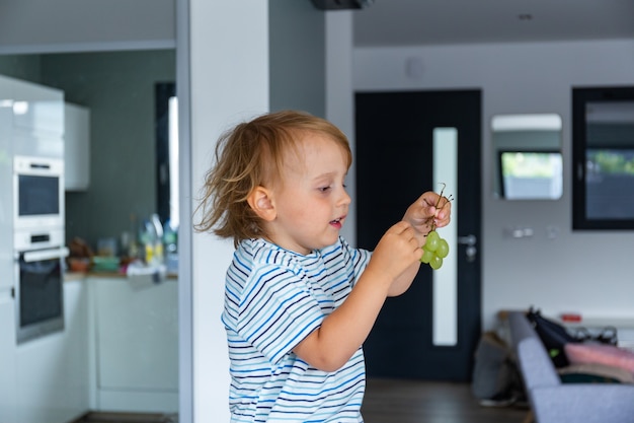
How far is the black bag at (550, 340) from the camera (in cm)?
398.8
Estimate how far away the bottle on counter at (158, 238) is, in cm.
273.6
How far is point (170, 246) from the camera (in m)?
2.721
